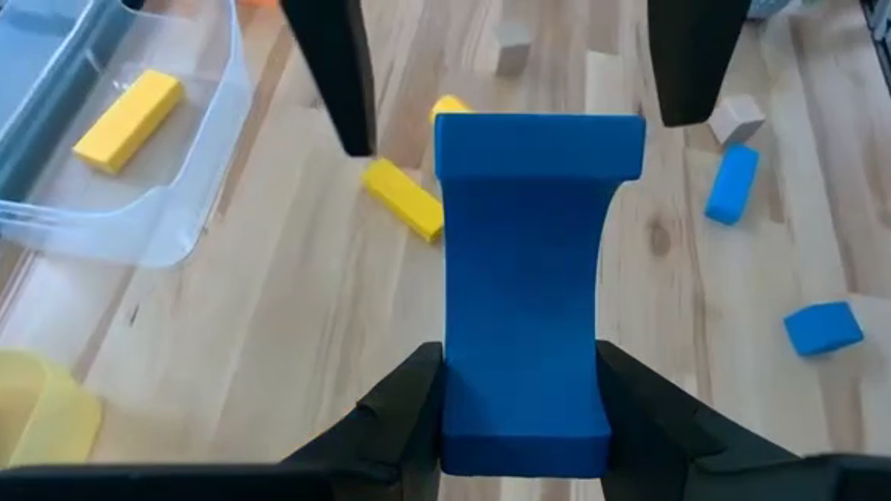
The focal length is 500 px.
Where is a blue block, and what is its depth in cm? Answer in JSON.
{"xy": [534, 170], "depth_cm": 8.3}
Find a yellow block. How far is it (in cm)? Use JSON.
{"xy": [125, 125], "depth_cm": 37.0}
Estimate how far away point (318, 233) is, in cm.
36.9
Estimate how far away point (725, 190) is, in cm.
41.1
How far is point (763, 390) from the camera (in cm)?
35.4
